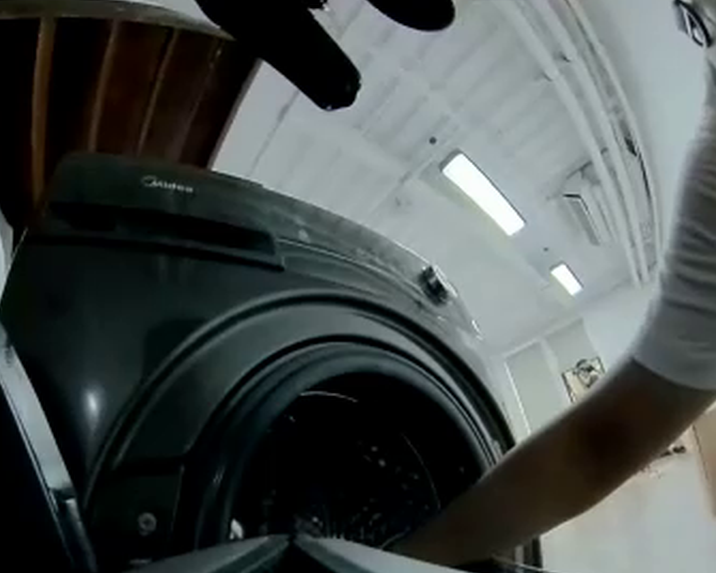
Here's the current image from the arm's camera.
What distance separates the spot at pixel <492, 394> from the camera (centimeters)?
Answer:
Looks like 41.2 centimeters.
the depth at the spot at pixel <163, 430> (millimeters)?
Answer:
Its depth is about 140 millimeters.
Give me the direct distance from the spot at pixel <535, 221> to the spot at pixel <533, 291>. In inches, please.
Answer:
That's roughly 58.4 inches.
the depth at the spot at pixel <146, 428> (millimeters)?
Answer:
134 millimeters from the camera.
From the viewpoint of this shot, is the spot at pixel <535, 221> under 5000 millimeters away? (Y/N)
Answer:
Y.
